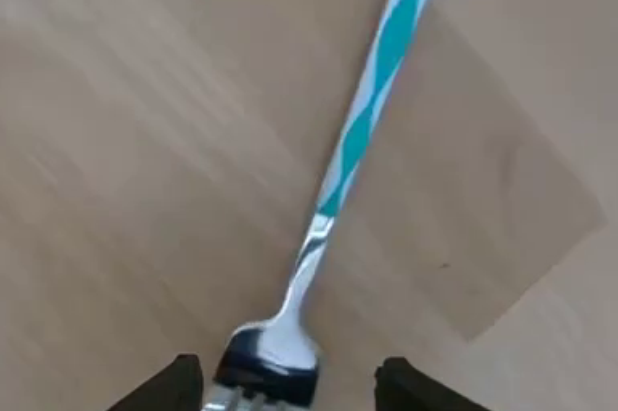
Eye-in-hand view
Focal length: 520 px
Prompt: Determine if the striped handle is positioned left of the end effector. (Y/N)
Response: N

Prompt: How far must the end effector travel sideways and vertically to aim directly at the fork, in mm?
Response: It needs 6 mm to the left and 15 mm down.

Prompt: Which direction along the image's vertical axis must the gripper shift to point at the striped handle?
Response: Looks like up.

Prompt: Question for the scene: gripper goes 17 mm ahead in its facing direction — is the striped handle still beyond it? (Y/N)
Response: Y

